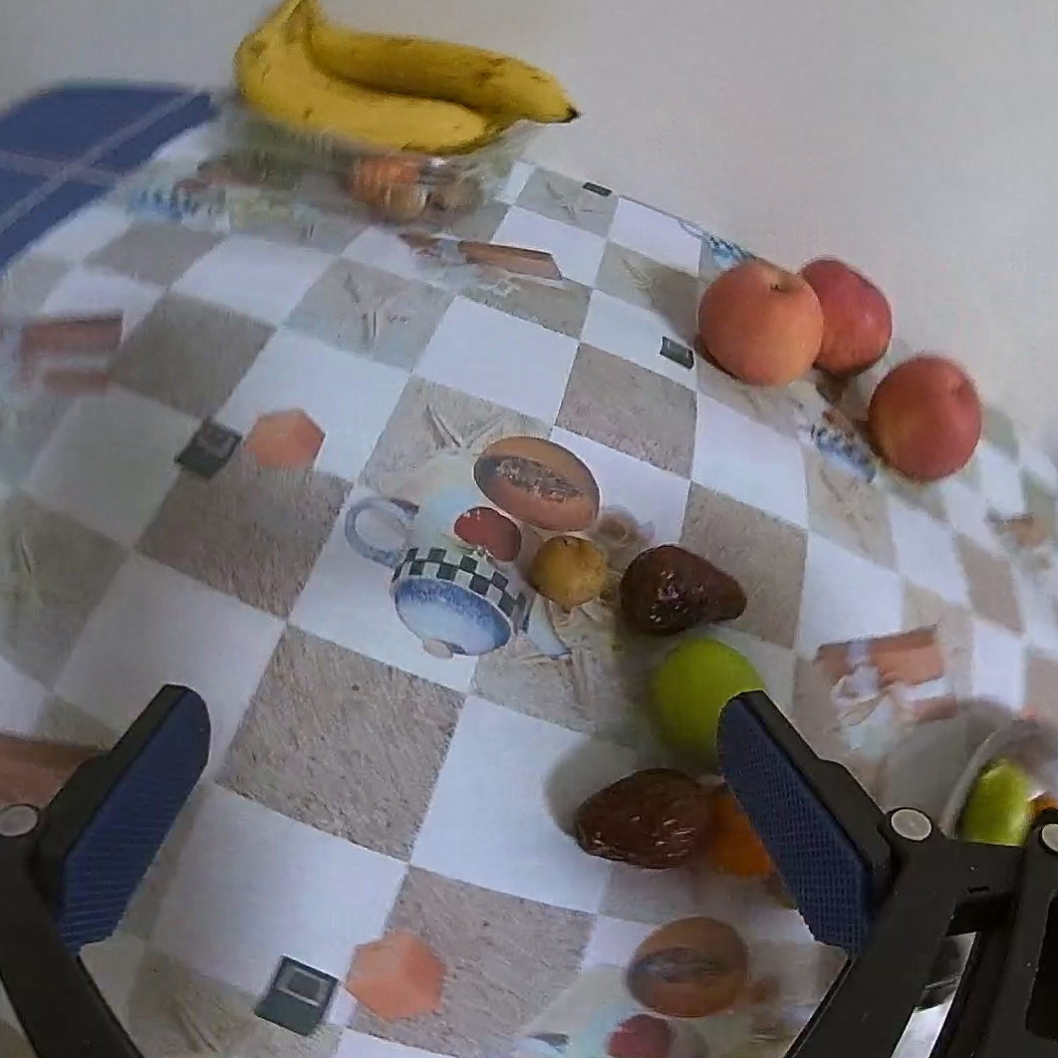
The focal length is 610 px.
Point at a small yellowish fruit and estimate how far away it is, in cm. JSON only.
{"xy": [570, 570], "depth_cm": 21.0}
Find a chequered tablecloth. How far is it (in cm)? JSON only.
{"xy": [349, 737], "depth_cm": 18.5}
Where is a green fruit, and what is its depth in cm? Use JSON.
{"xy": [697, 692], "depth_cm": 18.3}
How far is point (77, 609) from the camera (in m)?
0.19
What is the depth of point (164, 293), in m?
0.27
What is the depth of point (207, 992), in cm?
13.2
